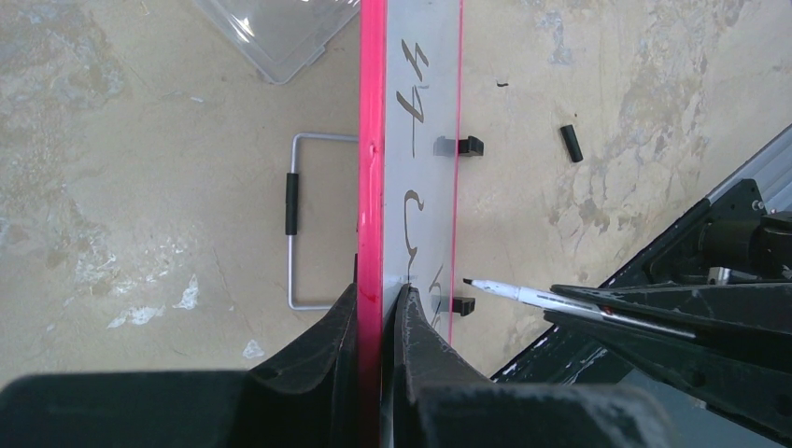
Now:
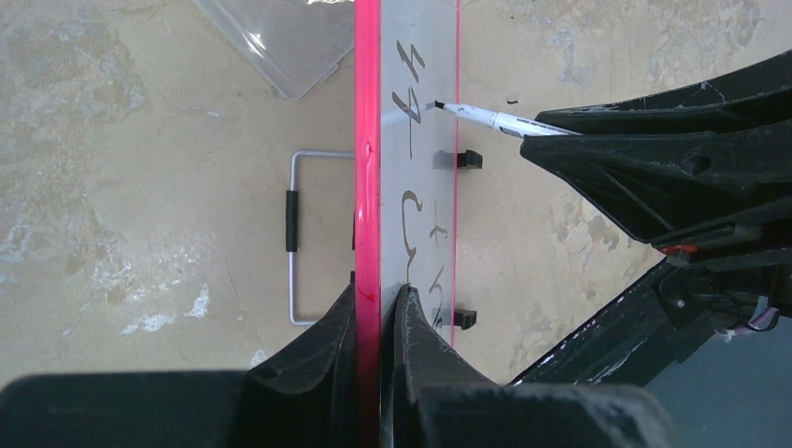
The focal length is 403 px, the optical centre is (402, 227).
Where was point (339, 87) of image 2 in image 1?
[326, 70]
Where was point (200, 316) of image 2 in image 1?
[189, 308]
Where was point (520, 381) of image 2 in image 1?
[514, 365]
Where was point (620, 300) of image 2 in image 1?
[611, 282]
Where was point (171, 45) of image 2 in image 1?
[150, 27]
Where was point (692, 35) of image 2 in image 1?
[680, 15]
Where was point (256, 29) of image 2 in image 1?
[240, 11]
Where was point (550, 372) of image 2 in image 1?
[544, 355]
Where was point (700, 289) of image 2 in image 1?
[690, 270]
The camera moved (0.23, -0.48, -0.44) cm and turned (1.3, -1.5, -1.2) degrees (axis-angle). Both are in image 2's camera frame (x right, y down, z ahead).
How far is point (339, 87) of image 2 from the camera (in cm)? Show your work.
Match in image 1: (326, 70)
Lens distortion: small
With the camera's turn undone = (326, 70) rotated by (-1.3, 1.5, 1.2) degrees = (341, 80)
Parallax in y = 80 - 87 = -7 px, too small to triangulate
Estimated depth ~ 35.3 cm
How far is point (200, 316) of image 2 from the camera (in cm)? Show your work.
Match in image 1: (189, 308)
Lens distortion: small
With the camera's turn undone = (189, 308) rotated by (-1.3, 1.5, 1.2) degrees = (200, 312)
Parallax in y = 312 - 316 = -4 px, too small to triangulate
Estimated depth ~ 33.6 cm
